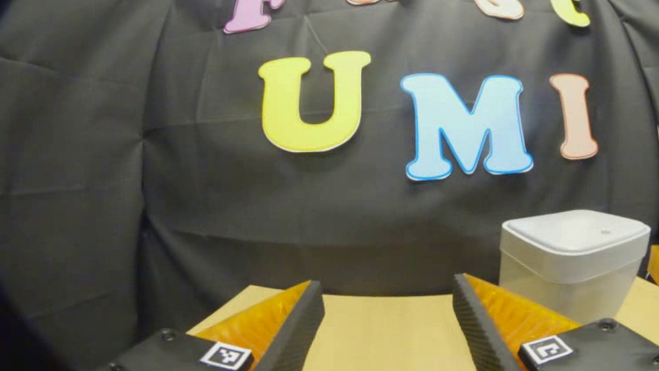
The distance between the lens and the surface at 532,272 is 33.5 cm.
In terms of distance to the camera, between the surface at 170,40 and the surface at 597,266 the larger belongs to the surface at 170,40.
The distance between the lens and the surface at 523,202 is 70.6 cm.
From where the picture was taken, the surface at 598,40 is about 59.7 cm away.
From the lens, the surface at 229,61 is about 83.0 cm away.
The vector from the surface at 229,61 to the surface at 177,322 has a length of 120.8 cm.
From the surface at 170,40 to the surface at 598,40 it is 179.9 cm.
